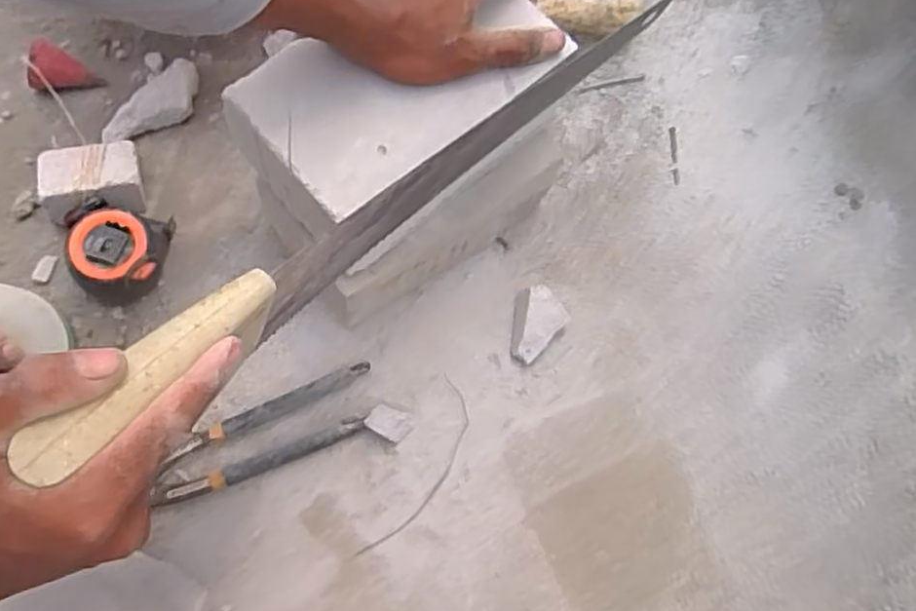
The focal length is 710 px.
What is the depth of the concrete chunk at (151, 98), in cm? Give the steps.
Endpoints: (102, 142), (198, 76)
True size ≈ 9.8 cm
Size in the image = √((198 − 102)² + (142 − 76)²) = 116 px
Depth = focal length × true size ÷ size in the image = 710 × 9.8 ÷ 116 = 60.0 cm
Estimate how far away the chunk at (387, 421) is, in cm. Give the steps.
Endpoints: (370, 410), (408, 434)
True size ≈ 3.3 cm
Size in the image = √((408 − 370)² + (434 − 410)²) = 45 px
Depth = focal length × true size ÷ size in the image = 710 × 3.3 ÷ 45 = 52.1 cm
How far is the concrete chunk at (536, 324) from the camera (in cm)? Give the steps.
Endpoints: (531, 285), (531, 364)
True size ≈ 6.2 cm
Size in the image = 364 − 285 = 79 px
Depth = focal length × true size ÷ size in the image = 710 × 6.2 ÷ 79 = 55.7 cm
